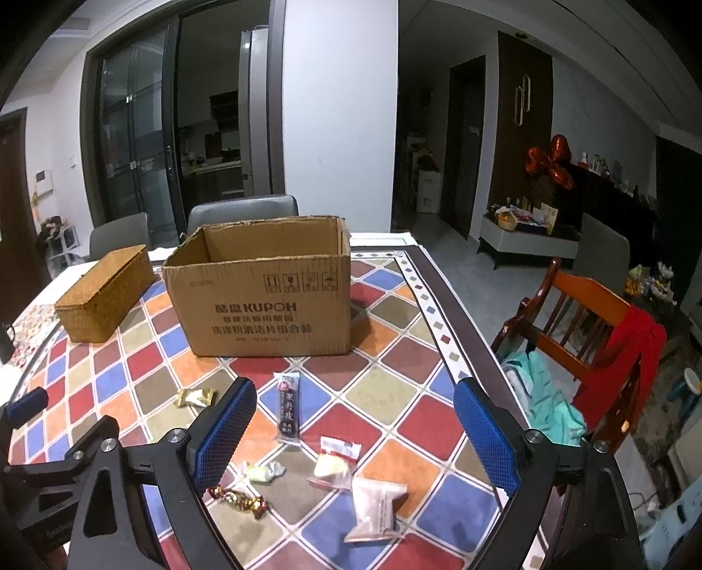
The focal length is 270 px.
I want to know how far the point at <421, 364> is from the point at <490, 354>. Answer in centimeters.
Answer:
11.0 centimeters
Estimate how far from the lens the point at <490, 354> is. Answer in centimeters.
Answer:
36.2 centimeters
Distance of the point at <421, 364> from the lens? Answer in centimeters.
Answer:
35.6 centimeters
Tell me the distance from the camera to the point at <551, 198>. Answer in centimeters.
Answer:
198.0 centimeters
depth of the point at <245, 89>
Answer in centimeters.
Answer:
116.7 centimeters
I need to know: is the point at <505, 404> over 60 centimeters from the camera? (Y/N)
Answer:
N
